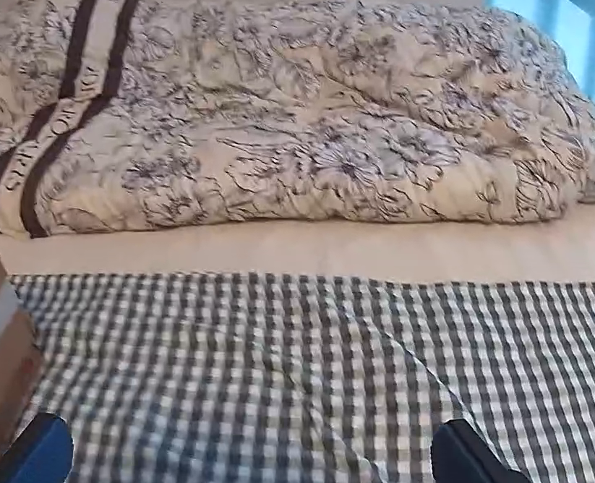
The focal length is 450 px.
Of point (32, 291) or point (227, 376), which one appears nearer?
point (227, 376)

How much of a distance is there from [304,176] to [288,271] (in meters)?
0.128

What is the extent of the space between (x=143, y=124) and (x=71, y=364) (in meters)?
0.489

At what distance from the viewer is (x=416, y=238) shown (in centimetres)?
56.3

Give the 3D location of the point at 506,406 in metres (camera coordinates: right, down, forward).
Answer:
(0.191, 0.141, 0.349)

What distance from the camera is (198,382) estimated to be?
0.380m

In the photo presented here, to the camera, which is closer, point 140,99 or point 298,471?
point 298,471

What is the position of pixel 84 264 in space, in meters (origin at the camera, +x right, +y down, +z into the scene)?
(-0.279, 0.026, 0.541)

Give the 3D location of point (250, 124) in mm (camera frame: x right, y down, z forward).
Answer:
(-70, -181, 671)

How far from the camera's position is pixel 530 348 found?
15.87 inches

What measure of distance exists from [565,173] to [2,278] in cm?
67.1

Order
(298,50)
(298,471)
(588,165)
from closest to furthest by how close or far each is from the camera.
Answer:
(298,471), (588,165), (298,50)

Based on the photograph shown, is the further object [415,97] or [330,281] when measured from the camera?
[415,97]

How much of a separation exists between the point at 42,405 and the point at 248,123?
0.500 metres

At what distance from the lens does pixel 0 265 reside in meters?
0.324

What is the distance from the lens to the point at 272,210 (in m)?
0.579

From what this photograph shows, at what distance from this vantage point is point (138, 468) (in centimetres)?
29.9

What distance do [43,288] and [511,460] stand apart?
53.8 centimetres

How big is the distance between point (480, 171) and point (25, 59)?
0.870m

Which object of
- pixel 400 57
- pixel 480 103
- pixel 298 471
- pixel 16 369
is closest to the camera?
pixel 298 471

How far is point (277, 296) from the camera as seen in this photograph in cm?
47.0

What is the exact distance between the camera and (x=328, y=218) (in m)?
0.602

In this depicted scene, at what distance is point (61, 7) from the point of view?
2.552 ft
